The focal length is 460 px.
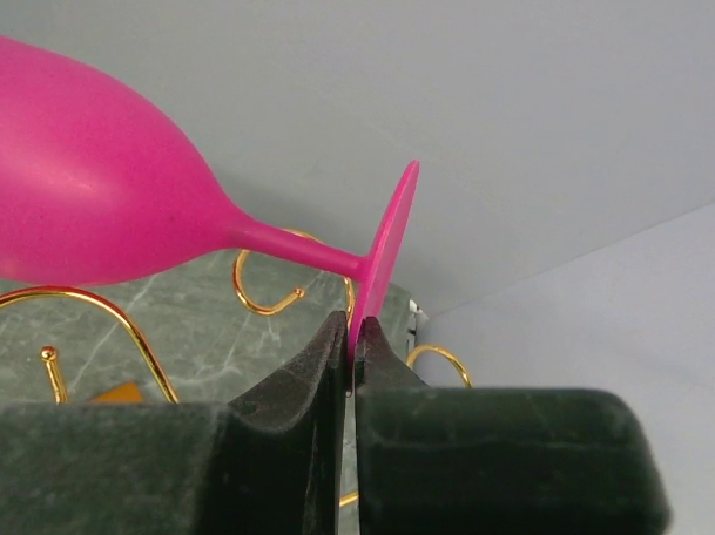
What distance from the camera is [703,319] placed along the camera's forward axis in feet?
1.345

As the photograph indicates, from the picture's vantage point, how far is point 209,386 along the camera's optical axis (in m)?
0.501

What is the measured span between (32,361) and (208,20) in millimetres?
337

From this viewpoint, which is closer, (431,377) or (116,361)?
(116,361)

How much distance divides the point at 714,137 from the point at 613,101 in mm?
99

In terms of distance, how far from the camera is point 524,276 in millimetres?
615

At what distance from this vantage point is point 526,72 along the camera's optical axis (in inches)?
14.80

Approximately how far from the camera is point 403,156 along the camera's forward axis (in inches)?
18.81

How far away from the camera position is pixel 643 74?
35.9 cm

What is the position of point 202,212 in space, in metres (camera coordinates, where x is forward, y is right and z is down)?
(0.155, -0.052, -0.018)

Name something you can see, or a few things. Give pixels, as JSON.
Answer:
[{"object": "glass", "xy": [82, 200]}]

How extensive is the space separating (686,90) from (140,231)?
0.421 meters

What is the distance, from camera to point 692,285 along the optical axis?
430mm

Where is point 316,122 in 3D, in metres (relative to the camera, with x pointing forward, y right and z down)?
(0.456, -0.040, -0.143)

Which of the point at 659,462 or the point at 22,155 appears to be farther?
the point at 659,462

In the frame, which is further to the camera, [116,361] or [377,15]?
[116,361]

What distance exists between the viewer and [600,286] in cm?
51.3

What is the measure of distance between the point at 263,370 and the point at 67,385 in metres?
0.195
